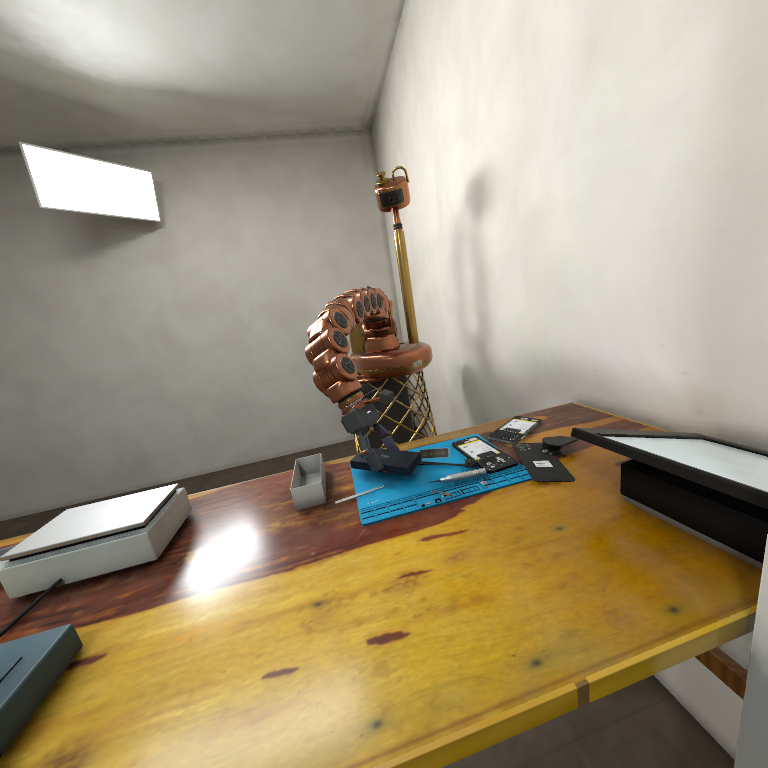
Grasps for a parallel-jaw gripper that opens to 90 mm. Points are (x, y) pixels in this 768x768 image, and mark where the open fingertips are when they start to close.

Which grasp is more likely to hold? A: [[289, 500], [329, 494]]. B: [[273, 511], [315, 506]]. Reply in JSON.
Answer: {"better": "A", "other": "misses"}

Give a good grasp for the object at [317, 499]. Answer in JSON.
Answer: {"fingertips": [[288, 506], [330, 492]]}

